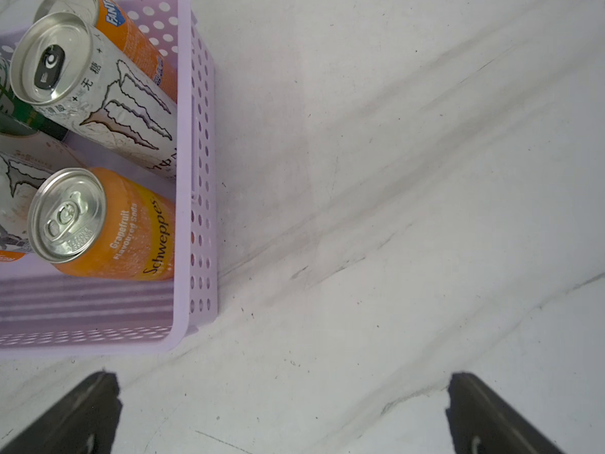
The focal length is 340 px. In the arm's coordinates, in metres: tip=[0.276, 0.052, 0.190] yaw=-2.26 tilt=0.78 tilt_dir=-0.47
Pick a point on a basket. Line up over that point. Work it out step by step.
Basket: at (198, 186)
Going straight down, the gripper lands at: (335, 339)
Error right in the image ≈ -0.089 m
Error up in the image ≈ 0.099 m
Image right, in the arm's axes = (cos(yaw), sin(yaw)) = (cos(-2.26), sin(-2.26)) = (-0.636, -0.772)
Image up, in the arm's axes = (-sin(yaw), cos(yaw)) = (0.772, -0.636)
Move = error right · image right + error up · image up = -0.089 · (-0.636, -0.772) + 0.099 · (0.772, -0.636) = (0.133, 0.006) m
Target = tip + move = (0.276, 0.052) + (0.133, 0.006) = (0.409, 0.058) m
Distance to move = √(0.133² + 0.006²) = 0.133 m
Already lined up (within 0.02 m)? 0.133 ≥ 0.02, so no
